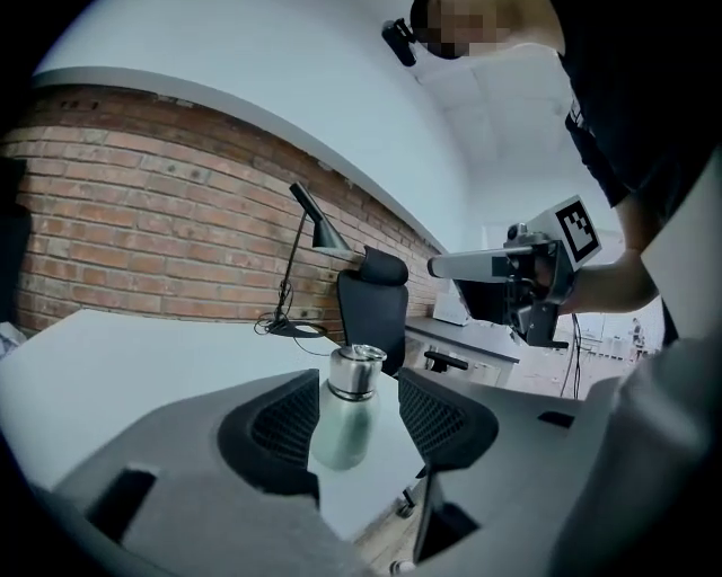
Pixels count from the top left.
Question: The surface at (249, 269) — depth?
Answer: 525 millimeters.

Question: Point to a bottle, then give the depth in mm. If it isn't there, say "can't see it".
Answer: (344, 420), 129 millimeters

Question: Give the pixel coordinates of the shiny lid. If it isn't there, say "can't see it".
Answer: (358, 371)

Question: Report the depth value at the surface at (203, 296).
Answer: 424 millimeters.

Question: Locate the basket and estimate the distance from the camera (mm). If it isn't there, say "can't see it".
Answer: can't see it

